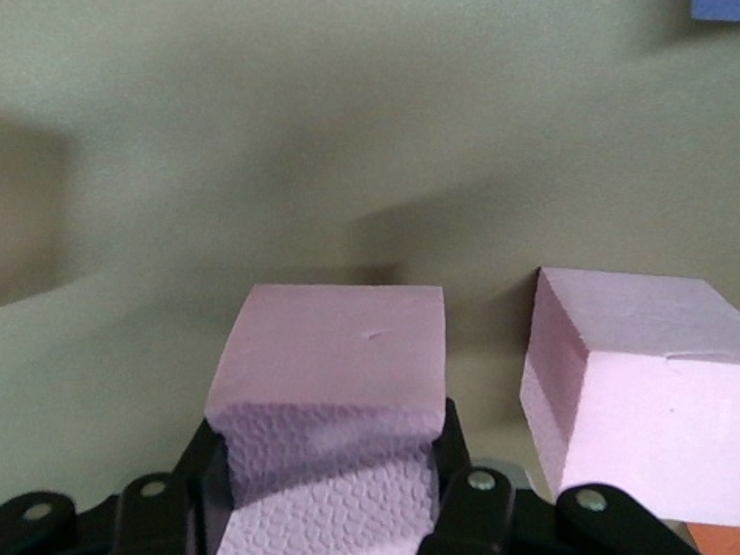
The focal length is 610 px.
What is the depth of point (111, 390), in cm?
25.5
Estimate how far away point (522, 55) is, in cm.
20.3
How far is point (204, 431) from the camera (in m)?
0.14
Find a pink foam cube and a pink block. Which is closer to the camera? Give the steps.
Pink foam cube: at (326, 402), depth ≈ 13.9 cm
Pink block: at (658, 395), depth ≈ 17.5 cm
Comparison: 13.9 < 17.5
Answer: pink foam cube
